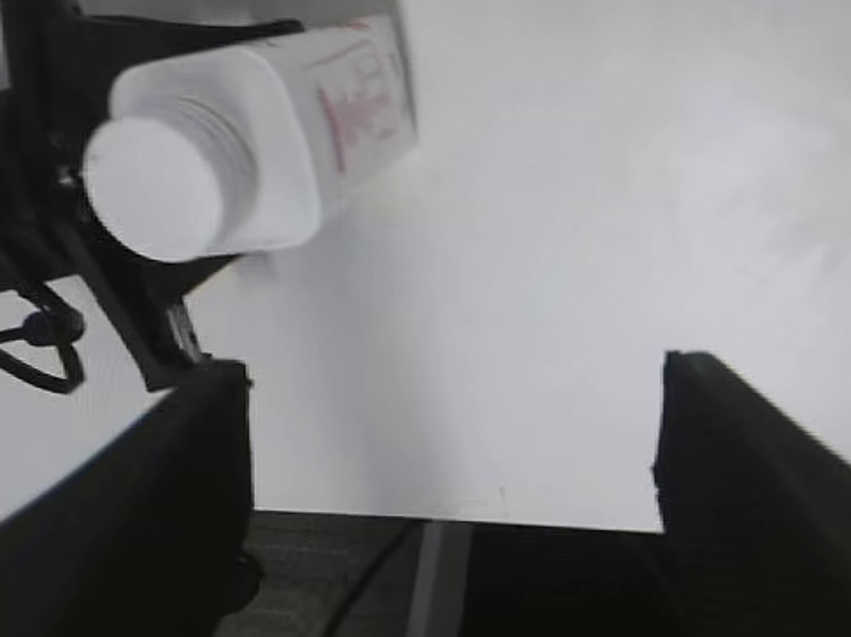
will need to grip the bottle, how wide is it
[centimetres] roughly 5.5 cm
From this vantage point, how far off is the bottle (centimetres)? roughly 21.8 cm
